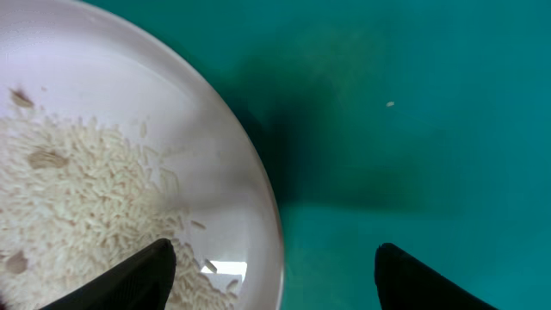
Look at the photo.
How far from the tips of my gripper is the brown food scrap at x=43, y=159?
99 mm

Quick one: lateral offset from the jaws to the white plate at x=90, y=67?
left by 72 mm

Along the approach axis only, how far from the fingertips to the white plate?
41 mm

Compute the up-down displacement of the white plate from the gripper's pointing axis in the gripper frame.
up by 56 mm

